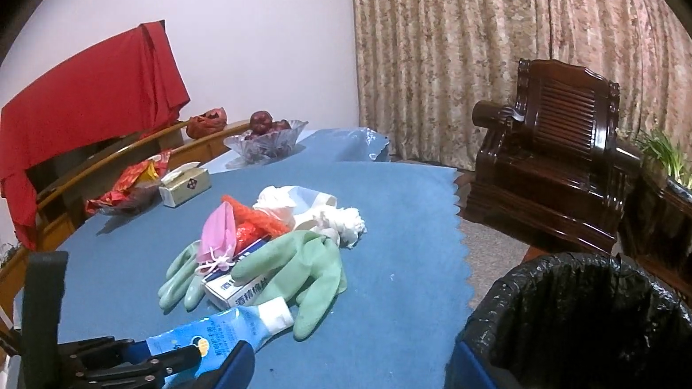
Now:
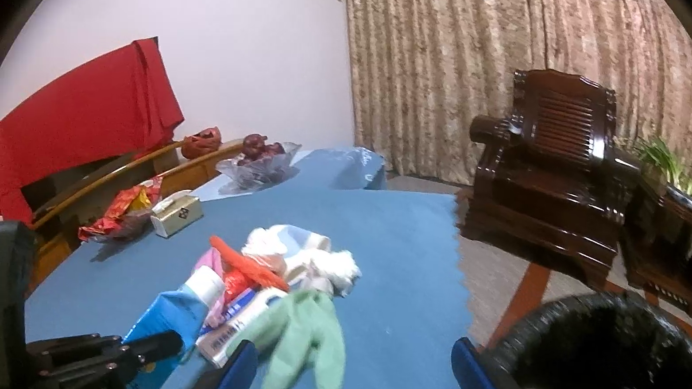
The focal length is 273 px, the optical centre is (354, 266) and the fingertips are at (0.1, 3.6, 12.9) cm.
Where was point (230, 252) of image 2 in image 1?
[242, 207]
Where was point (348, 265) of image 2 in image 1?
[355, 220]
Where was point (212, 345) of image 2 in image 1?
[222, 286]
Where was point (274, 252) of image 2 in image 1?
[285, 205]
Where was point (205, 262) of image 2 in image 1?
[217, 216]
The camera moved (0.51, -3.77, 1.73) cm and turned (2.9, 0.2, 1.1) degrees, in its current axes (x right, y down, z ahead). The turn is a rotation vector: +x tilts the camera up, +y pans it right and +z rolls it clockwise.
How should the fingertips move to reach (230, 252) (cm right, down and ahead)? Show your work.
Match in image 1: (242, 207)
Lens distortion: too large to triangulate
Depth ~ 29.9 cm
Right of the camera ~ -14.6 cm
Down from the camera ~ -1.7 cm
Offset = (right, down, depth) - fingertips = (-14.6, -1.7, 29.9) - (0.1, 3.6, 12.9) = (-14.7, -5.3, 17.0) cm
Between the fingers? no
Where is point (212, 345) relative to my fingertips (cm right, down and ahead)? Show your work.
Match in image 1: (222, 286)
Lens distortion: too large to triangulate
Depth ~ 21.5 cm
Right of the camera ~ -12.8 cm
Down from the camera ~ 7.1 cm
Offset = (right, down, depth) - fingertips = (-12.8, 7.1, 21.5) - (0.1, 3.6, 12.9) = (-12.9, 3.5, 8.6) cm
Between the fingers? no
